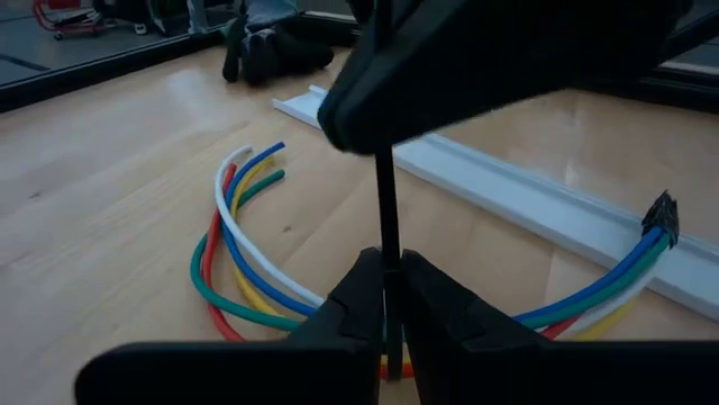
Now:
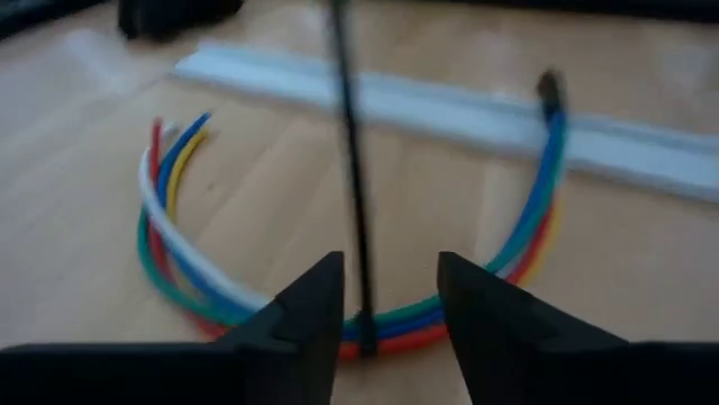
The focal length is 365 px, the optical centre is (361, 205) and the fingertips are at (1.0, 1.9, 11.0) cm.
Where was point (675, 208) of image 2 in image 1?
out of view
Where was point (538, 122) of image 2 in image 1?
[632, 232]
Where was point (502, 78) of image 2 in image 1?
[573, 165]
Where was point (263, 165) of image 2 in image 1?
[339, 212]
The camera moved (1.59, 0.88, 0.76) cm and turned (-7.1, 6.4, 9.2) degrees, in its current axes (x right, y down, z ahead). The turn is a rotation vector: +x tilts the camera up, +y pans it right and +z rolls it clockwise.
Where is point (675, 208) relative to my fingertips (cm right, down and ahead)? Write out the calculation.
Same point in image 1: out of view, so can't triangulate
Estimated depth ~ 18.2 cm
Right of the camera ~ 15.9 cm
Down from the camera ~ 0.1 cm
Offset = (right, down, depth) - fingertips = (15.9, 0.1, 18.2) - (1.0, 1.9, 11.0) = (14.9, -1.8, 7.2) cm
Between the fingers? no
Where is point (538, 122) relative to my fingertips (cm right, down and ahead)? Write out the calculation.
Same point in image 1: (632, 232)
Lens distortion: too large to triangulate
Estimated depth ~ 23.5 cm
Right of the camera = (x - centre x) * depth / focal length = (538 - 361) * 23.5 / 365 = 11.4 cm
Down from the camera = (y - centre y) * depth / focal length = (122 - 205) * 23.5 / 365 = -5.3 cm
Offset = (right, down, depth) - fingertips = (11.4, -5.3, 23.5) - (1.0, 1.9, 11.0) = (10.4, -7.2, 12.5) cm
Between the fingers? no
